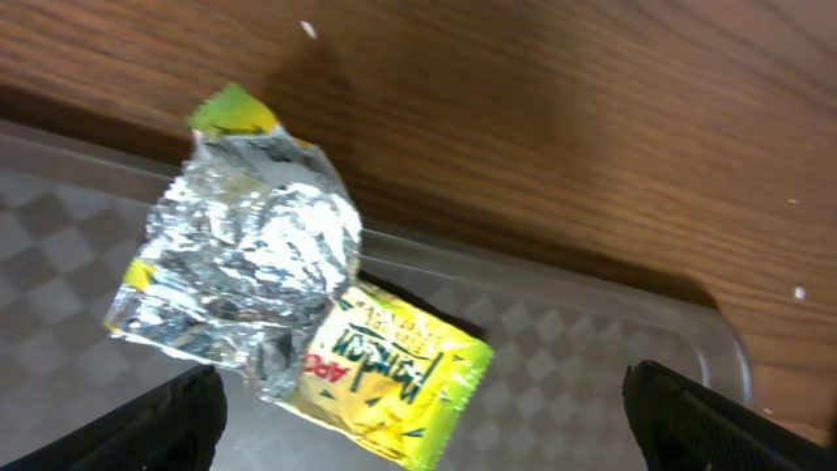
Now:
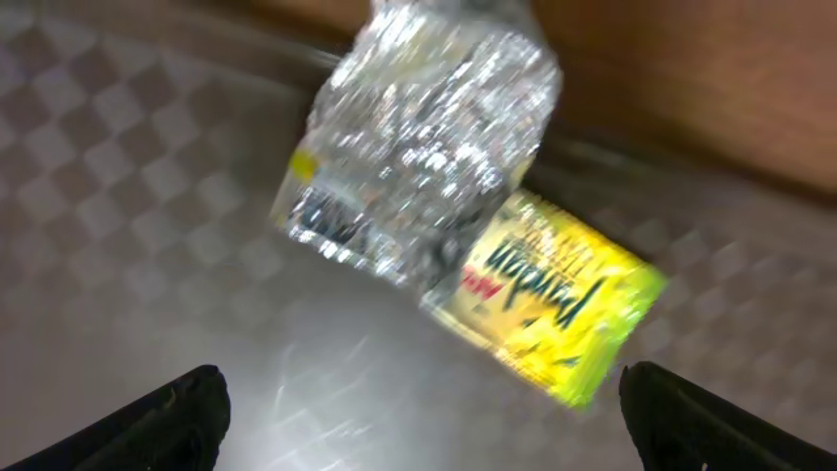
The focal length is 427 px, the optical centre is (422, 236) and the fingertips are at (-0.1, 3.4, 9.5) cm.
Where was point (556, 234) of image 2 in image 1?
[394, 318]
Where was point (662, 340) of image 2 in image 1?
[502, 401]
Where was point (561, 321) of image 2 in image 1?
[406, 396]
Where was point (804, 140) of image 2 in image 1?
[598, 224]
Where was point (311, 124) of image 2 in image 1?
[143, 240]
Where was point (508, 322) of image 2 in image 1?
[354, 403]
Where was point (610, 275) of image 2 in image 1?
[446, 350]
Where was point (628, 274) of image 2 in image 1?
[462, 347]
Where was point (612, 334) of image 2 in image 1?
[451, 404]
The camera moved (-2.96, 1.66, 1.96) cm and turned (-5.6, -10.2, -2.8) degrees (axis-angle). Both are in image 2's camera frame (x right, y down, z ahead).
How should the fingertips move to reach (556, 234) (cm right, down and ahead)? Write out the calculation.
Same point in image 1: (394, 318)
Lens distortion: small
With the camera's turn undone = (394, 318) rotated by (5.6, 10.2, 2.8) degrees = (467, 276)
Parallax in x = 467 − 556 = -89 px
Pixels from centre = 467 − 422 = 45 px
Depth = (focal length × move right − pixels from centre × move ahead) / parallax = (427 × (-2.96) − 45 × 1.96) / (-89) = (-1263.92 − 88.2) / (-89) = -1352.12 / (-89) = 15.2 cm
Right of the camera = (x − centre x) × depth / focal length = (556 − 422) × 15.2 / 427 = 4.8 cm
Down from the camera = (y − centre y) × depth / focal length = (234 − 236) × 15.2 / 427 = -0.1 cm
From the fingertips = (right, down, depth) − fingertips = (4.8, -0.1, 15.2) − (-0.1, 3.4, 9.5) = (4.9, -3.5, 5.7) cm
Between the fingers? no
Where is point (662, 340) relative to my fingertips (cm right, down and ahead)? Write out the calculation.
Same point in image 1: (502, 401)
Lens distortion: small
With the camera's turn undone = (502, 401) rotated by (5.6, 10.2, 2.8) degrees = (573, 367)
Parallax in x = 573 − 662 = -89 px
Pixels from centre = 573 − 422 = 151 px
Depth = (focal length × move right − pixels from centre × move ahead) / parallax = (427 × (-2.96) − 151 × 1.96) / (-89) = (-1263.92 − 295.96) / (-89) = -1559.88 / (-89) = 17.5 cm
Right of the camera ≈ 10.0 cm
Down from the camera ≈ 4.3 cm
From the fingertips = (right, down, depth) − fingertips = (10.0, 4.3, 17.5) − (-0.1, 3.4, 9.5) = (10.1, 0.9, 8.0) cm
Between the fingers? no
